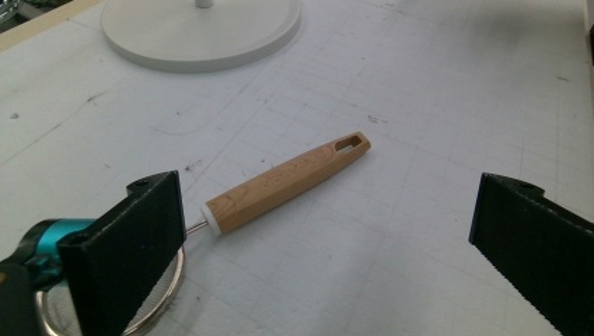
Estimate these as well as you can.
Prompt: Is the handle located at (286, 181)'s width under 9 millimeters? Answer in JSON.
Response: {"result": false}

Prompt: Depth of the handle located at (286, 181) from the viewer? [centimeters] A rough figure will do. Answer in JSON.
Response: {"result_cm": 19}

